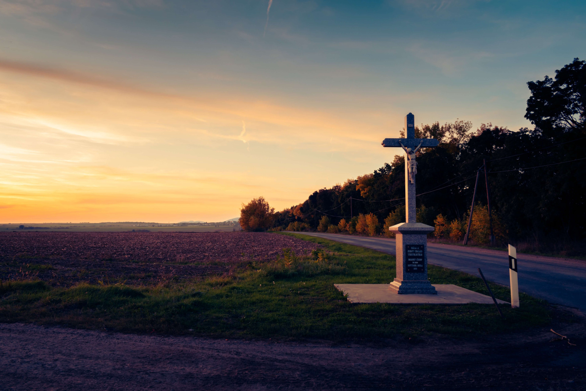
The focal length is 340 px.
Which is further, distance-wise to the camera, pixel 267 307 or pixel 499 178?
pixel 499 178

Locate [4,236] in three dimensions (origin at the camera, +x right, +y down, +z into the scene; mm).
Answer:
(-39736, 5701, 46438)

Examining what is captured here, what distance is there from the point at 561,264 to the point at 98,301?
739 inches

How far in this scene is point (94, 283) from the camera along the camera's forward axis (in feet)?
37.5

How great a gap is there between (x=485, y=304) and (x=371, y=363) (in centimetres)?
473

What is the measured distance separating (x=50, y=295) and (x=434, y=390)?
9.16 metres

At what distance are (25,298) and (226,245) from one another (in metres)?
25.4

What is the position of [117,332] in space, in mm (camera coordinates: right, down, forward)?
(-3195, 2486, 6117)

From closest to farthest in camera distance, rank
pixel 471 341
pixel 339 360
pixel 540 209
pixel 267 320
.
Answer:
pixel 339 360 < pixel 471 341 < pixel 267 320 < pixel 540 209

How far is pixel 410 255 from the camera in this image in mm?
9258

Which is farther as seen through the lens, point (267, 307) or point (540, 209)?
point (540, 209)

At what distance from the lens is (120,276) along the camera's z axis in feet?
44.4

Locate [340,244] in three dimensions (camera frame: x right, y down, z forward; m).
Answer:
(4.39, 4.56, 31.19)

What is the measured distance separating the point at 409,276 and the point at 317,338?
14.4ft

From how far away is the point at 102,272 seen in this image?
14.5 m

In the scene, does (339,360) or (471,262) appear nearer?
(339,360)

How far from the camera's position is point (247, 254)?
24016 millimetres

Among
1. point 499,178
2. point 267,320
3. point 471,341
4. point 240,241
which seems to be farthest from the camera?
point 240,241

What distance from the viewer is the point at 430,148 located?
5194cm

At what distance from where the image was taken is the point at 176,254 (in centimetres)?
2395

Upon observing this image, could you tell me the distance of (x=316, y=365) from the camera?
15.2 feet

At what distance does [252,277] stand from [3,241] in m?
37.3

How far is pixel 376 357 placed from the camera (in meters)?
4.96
